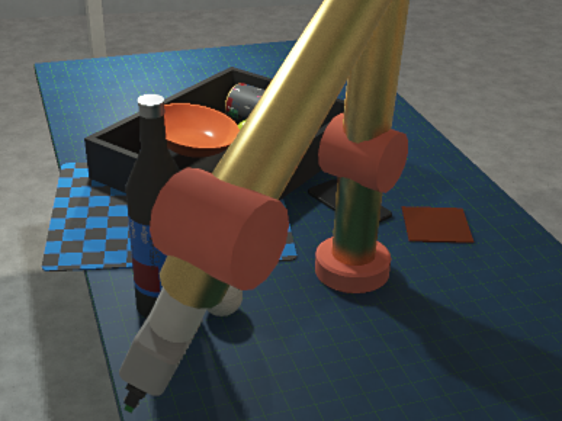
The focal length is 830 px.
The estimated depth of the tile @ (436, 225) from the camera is 1.32 m.
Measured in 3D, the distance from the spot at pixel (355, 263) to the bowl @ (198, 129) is 0.46 m.
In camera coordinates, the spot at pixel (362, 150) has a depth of 1.06 m.
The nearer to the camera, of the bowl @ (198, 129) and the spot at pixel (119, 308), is the spot at pixel (119, 308).
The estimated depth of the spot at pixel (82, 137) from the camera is 1.56 m.
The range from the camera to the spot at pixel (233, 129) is 1.46 m.
